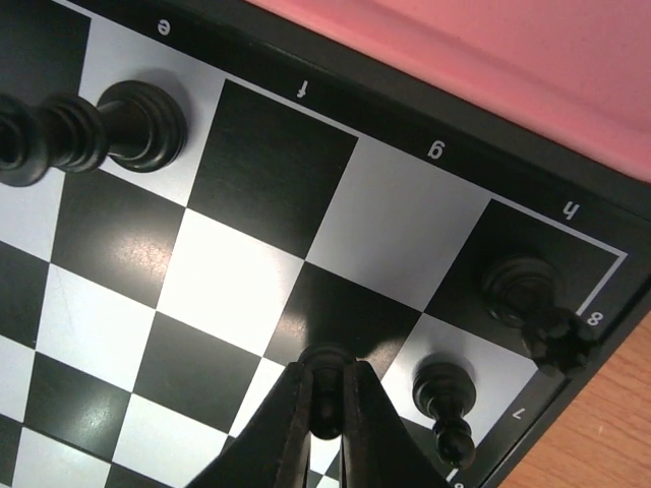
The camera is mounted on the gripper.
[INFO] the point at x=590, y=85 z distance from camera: 8.9 centimetres
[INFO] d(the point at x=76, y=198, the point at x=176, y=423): 7.2 centimetres
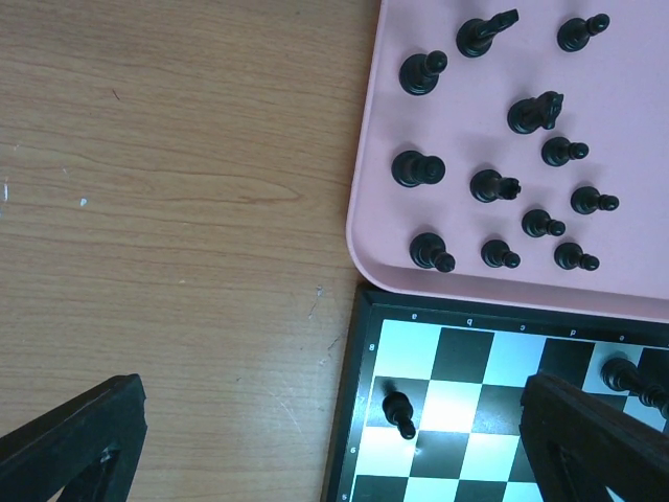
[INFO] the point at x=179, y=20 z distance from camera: 19.2 centimetres
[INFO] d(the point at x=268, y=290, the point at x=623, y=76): 22.4 centimetres
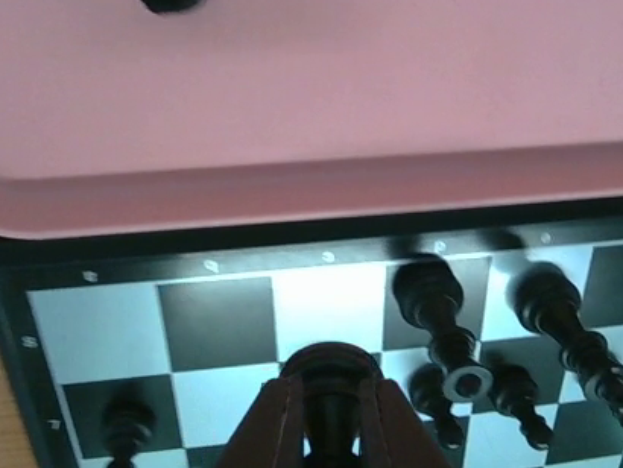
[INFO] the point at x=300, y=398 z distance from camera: 8.6 centimetres
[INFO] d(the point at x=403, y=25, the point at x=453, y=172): 4.3 centimetres
